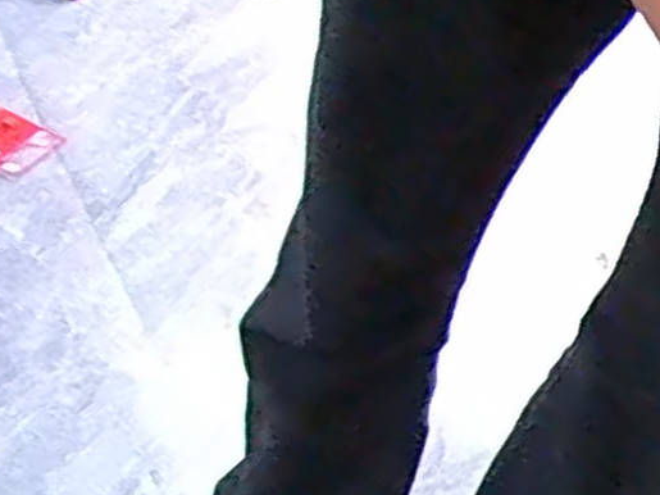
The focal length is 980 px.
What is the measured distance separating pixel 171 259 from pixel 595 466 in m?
0.67

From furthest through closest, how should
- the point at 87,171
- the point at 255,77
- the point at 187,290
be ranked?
the point at 255,77
the point at 87,171
the point at 187,290

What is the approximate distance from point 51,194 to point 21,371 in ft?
0.89

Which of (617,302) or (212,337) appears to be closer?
(617,302)

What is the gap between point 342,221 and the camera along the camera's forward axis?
1.904 ft

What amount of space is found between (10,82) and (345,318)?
35.06 inches

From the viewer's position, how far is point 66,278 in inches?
46.11

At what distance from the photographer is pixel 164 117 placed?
1347 mm

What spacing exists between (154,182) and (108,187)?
0.06 meters

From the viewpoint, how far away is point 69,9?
56.34 inches

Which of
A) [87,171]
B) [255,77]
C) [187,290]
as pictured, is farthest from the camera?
[255,77]

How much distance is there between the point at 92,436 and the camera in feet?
3.33

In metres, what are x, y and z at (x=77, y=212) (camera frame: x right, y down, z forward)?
(-0.320, -0.045, 1.233)

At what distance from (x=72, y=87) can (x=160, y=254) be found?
342mm

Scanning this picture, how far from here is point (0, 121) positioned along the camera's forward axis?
1.32 metres

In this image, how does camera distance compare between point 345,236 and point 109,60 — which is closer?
point 345,236

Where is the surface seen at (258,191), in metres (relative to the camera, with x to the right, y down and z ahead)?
(-0.093, -0.072, 1.266)

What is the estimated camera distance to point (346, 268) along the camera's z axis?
0.60 m

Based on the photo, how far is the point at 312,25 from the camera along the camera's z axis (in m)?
1.53

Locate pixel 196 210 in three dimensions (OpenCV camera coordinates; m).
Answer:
(-0.171, -0.047, 1.250)

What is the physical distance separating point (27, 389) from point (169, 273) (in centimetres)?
21.5

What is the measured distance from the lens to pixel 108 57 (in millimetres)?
1419

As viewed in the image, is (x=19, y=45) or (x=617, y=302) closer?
(x=617, y=302)
